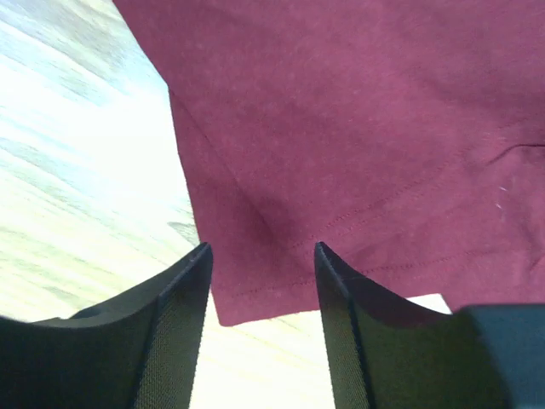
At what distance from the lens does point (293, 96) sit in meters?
0.157

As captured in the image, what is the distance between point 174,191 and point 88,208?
0.049m

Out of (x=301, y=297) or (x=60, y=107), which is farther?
(x=301, y=297)

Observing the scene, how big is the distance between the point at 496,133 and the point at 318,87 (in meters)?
0.092

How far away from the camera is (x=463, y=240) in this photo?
18.6 centimetres

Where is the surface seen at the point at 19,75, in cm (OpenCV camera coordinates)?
(-12.0, -6.2, 15.6)

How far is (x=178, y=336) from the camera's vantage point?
0.097m

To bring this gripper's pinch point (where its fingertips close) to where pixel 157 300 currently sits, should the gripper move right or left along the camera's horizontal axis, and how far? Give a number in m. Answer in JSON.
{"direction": "left", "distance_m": 0.024}

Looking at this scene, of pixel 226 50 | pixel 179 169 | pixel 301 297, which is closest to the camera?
pixel 226 50

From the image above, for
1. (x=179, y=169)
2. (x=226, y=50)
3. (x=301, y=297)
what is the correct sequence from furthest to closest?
(x=301, y=297), (x=179, y=169), (x=226, y=50)

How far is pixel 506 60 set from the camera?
6.08 inches

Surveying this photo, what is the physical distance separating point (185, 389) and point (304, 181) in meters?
0.107

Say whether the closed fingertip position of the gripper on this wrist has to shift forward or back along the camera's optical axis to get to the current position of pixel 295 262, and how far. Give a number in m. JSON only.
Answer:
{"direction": "forward", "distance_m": 0.040}

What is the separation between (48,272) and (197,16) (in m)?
0.161

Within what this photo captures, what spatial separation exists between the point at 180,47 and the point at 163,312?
4.67 inches

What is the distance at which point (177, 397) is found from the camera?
9.5 cm

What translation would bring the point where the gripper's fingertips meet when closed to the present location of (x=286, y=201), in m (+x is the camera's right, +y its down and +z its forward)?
(0.012, -0.022, 0.027)

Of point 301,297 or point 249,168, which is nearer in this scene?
point 249,168

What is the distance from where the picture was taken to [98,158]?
16.9 centimetres

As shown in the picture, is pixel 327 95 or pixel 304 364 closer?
pixel 327 95

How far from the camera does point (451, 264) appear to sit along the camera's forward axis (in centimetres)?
19.2

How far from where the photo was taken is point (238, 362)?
0.706ft

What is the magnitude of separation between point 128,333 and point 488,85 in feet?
0.589

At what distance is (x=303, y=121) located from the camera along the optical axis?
16.1 cm

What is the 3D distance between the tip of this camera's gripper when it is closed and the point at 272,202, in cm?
3.5

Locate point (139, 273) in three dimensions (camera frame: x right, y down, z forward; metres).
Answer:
(-0.078, 0.039, 0.192)

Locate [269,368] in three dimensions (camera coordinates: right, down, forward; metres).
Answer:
(-0.004, 0.106, 0.217)
